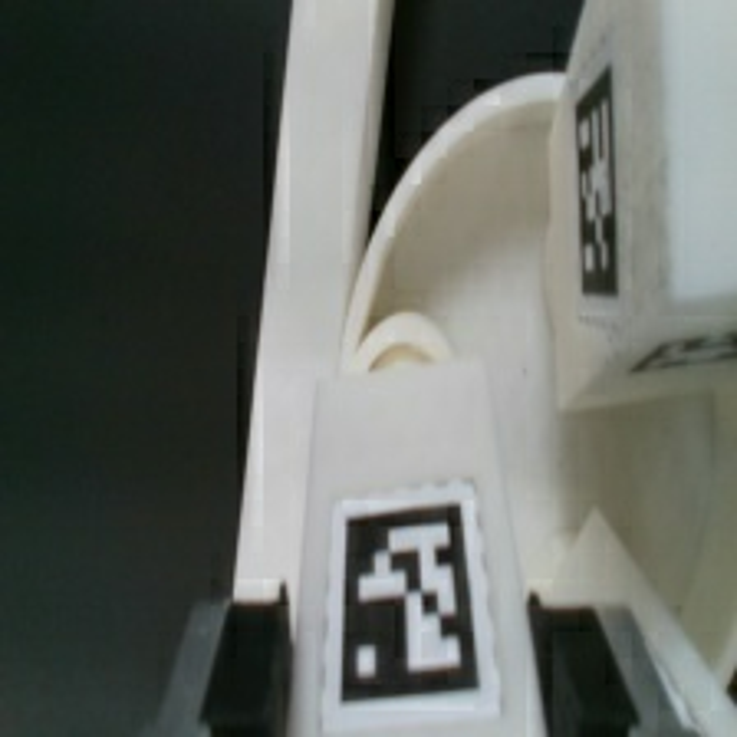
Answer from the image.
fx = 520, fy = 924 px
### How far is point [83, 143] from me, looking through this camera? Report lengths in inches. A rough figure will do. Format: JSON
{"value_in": 7}

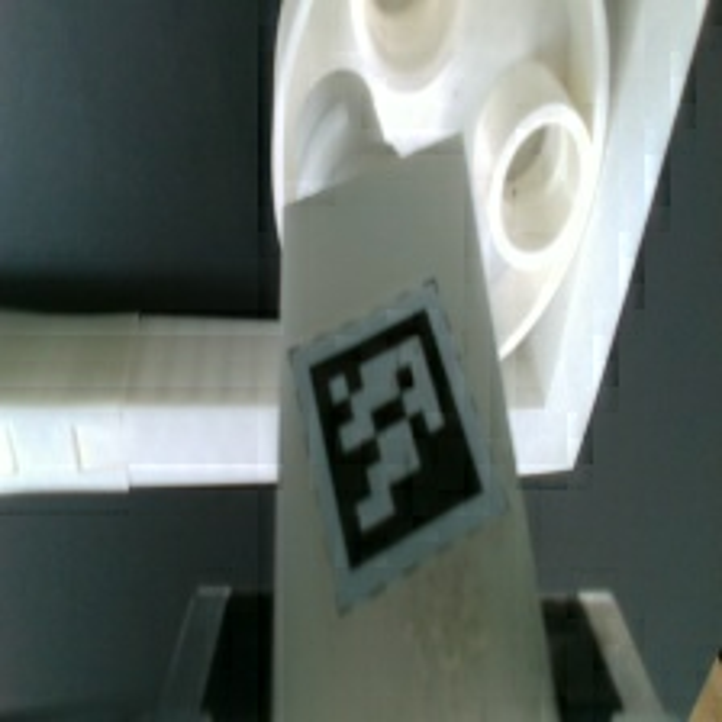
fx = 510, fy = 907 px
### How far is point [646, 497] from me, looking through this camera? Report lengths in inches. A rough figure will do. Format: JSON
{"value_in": 10}

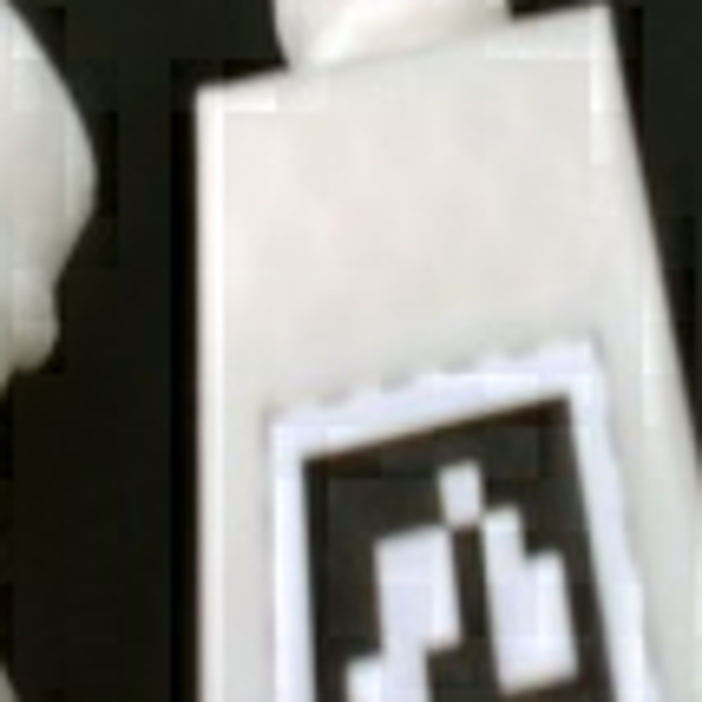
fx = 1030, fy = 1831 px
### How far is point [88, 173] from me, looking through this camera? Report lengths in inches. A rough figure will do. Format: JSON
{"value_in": 4}

